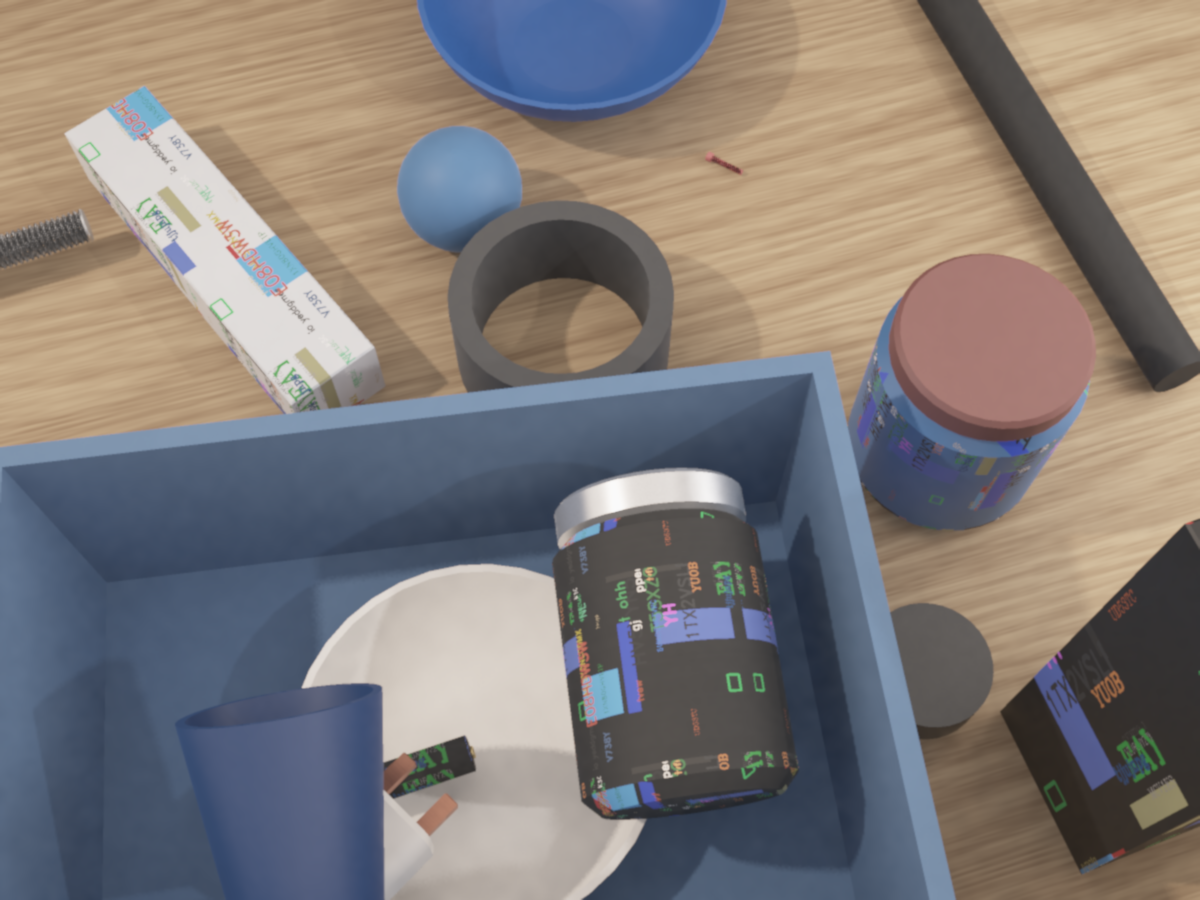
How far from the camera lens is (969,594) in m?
0.60

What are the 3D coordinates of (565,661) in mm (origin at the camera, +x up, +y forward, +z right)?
(-75, 507, -12)

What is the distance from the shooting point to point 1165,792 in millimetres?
463

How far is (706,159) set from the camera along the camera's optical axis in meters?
0.69

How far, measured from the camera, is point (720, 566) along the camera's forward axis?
0.49 meters

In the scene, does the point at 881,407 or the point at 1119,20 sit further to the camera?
the point at 1119,20

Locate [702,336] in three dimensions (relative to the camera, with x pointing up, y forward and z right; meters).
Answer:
(0.052, 0.655, 0.047)

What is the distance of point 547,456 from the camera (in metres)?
0.55

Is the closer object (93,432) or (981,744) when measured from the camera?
(981,744)

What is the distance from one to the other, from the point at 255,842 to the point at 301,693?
6.8 centimetres

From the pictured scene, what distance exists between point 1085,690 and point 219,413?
1.242 feet

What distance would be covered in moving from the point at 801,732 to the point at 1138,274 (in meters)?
0.26

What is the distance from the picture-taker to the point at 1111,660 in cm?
46.9

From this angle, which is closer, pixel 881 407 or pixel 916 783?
pixel 916 783

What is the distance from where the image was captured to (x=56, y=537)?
0.54m

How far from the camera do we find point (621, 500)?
499 millimetres

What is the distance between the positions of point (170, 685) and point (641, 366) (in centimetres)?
23.2
